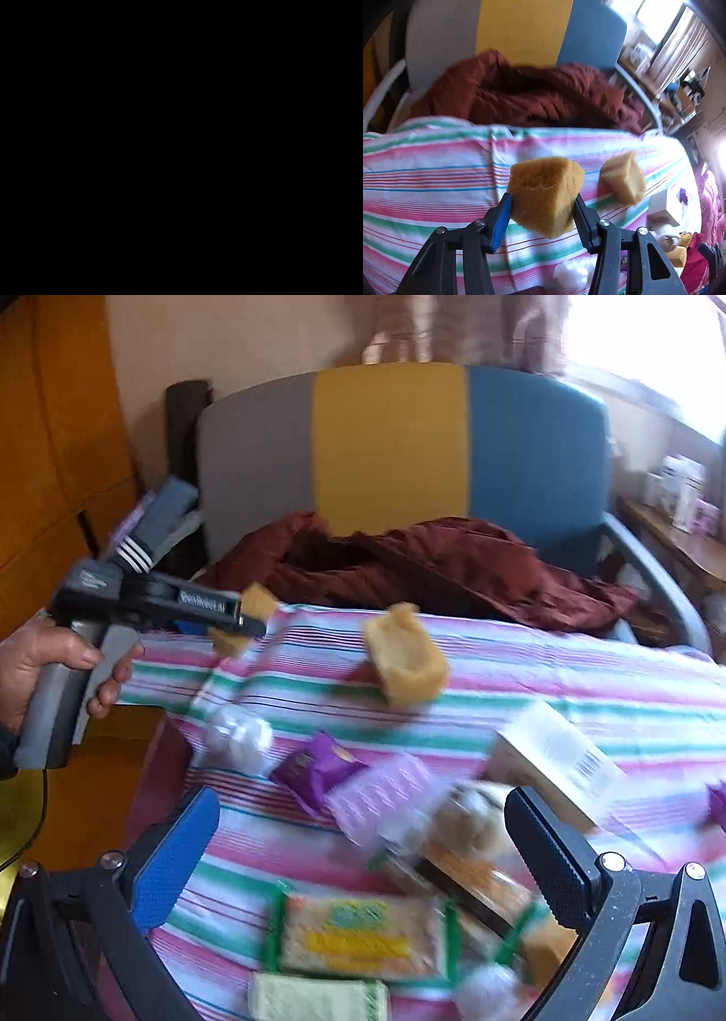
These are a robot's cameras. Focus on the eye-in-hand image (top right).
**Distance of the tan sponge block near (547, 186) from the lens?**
10.0 cm

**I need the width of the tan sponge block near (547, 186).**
5.6 cm

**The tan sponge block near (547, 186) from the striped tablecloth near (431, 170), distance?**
16.1 cm

